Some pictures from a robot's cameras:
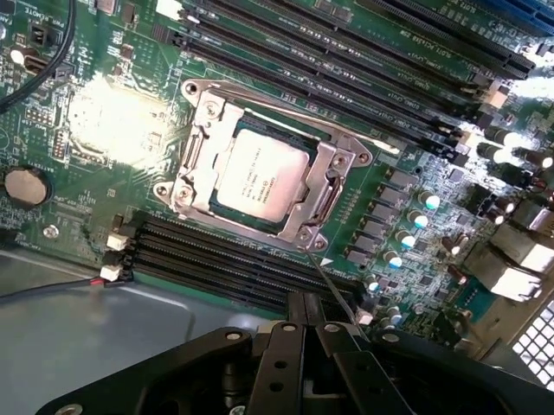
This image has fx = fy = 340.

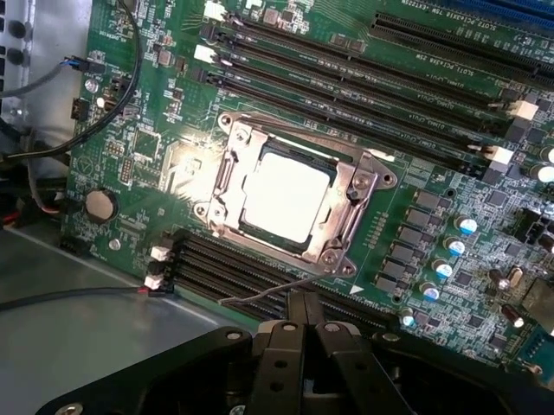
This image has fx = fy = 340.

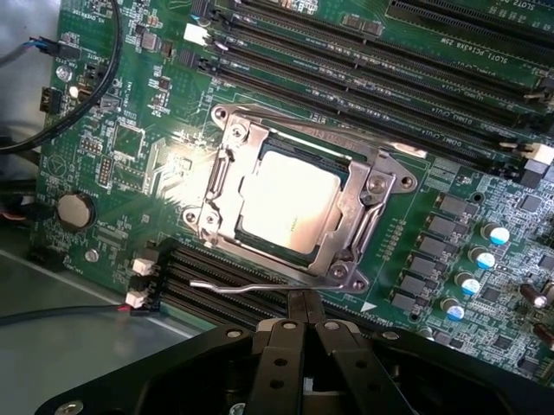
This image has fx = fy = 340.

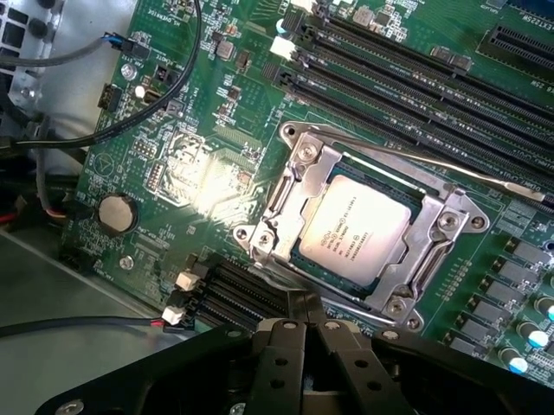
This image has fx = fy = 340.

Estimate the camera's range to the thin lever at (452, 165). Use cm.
approximately 14.5 centimetres
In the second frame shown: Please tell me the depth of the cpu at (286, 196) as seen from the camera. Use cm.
approximately 18.6 centimetres
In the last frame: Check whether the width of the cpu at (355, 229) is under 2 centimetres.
no
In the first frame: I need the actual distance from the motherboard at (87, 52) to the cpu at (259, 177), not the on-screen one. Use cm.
approximately 9.9 centimetres
